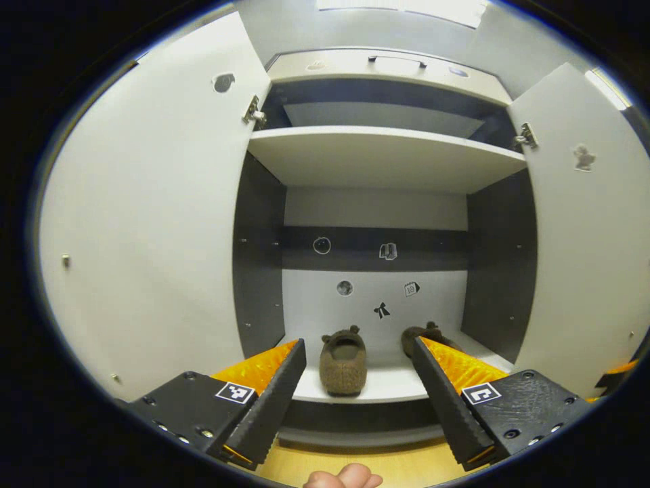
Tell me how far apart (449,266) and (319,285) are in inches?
12.50

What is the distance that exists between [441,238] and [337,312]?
1.047 ft

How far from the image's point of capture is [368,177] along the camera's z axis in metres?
0.432

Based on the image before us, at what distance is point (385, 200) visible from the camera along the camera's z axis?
49.3 cm

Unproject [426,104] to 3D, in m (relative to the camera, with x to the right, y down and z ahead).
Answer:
(0.183, -0.323, 0.312)

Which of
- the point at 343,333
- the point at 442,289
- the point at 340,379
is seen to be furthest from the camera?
the point at 442,289

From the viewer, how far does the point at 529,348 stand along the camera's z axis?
18.2 centimetres

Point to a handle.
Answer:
(395,61)

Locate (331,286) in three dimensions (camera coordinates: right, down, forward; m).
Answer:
(0.013, 0.110, 0.489)

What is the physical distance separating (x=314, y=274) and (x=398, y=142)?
0.358 metres

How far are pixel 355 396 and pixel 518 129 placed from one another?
1.937 ft

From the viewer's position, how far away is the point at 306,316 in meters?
0.491

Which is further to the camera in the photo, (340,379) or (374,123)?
(374,123)

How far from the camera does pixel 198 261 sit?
7.90 inches

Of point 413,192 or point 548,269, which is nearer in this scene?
point 548,269

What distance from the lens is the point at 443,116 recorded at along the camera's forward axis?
0.339 meters

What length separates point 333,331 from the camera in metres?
0.479

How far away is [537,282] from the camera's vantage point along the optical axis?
206 millimetres
